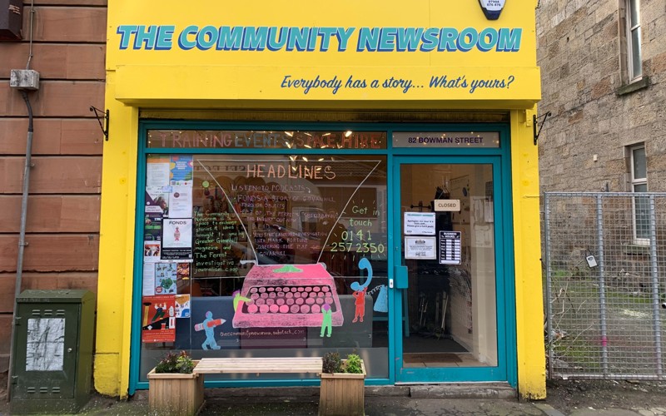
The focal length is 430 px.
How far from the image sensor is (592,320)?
4.65 meters

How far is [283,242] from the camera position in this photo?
4539mm

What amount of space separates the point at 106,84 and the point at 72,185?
1087 mm

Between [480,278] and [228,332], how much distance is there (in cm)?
276

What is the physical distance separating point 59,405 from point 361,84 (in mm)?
4026

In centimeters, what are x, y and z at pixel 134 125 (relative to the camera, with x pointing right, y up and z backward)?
(-201, 84, -430)

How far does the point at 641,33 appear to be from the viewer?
28.3 feet

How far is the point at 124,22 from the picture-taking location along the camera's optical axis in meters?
4.26

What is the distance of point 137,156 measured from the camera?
4332 millimetres

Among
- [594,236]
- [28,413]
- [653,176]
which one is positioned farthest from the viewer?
[653,176]

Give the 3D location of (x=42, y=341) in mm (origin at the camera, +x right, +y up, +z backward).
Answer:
(-2613, -1200, -3818)

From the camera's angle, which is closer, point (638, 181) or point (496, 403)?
point (496, 403)

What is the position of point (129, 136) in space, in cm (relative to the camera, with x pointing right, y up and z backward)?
(-205, 72, -428)

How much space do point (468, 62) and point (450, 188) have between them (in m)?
1.29

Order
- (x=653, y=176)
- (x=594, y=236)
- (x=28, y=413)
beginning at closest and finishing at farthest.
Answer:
(x=28, y=413) < (x=594, y=236) < (x=653, y=176)

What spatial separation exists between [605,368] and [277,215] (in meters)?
3.88

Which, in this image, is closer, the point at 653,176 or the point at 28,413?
the point at 28,413

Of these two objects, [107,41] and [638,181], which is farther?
[638,181]

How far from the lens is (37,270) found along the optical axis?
13.9 ft

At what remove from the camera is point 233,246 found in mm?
4512

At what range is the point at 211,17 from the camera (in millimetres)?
4289

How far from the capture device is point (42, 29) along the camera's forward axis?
4.39 metres

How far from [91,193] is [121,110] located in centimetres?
89
